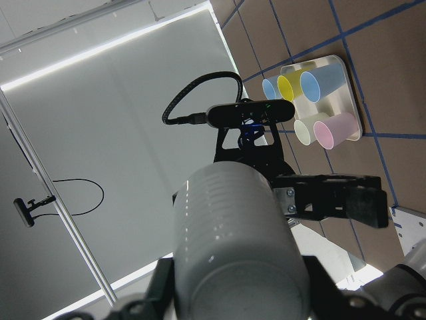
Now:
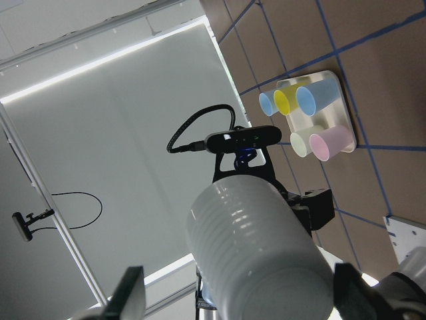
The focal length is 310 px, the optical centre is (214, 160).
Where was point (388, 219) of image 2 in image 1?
[394, 209]
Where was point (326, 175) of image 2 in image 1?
[330, 164]
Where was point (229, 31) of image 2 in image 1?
[233, 15]
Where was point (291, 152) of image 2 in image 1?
[295, 140]
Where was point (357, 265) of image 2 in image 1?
[361, 255]
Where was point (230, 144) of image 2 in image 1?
moved
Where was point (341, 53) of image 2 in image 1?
[347, 36]
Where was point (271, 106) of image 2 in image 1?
[274, 92]
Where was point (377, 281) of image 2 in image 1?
[381, 273]
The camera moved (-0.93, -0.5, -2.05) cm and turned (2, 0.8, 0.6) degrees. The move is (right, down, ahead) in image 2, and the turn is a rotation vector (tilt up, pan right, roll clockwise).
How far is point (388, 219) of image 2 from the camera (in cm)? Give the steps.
In image 1: (394, 209)
Lens distortion: small
Without the rotation = (394, 209) rotated by (-2, -0.8, -0.6) degrees = (390, 218)
Parallax in x = 390 - 388 = 2 px, too small to triangulate
Depth by eye ≈ 78.9 cm
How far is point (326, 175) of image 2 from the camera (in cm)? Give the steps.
In image 1: (330, 164)
Lens distortion: small
Without the rotation = (330, 164) rotated by (-2, -0.8, -0.6) degrees = (325, 174)
Parallax in x = 325 - 326 = -1 px, too small to triangulate
Depth by eye ≈ 100.4 cm
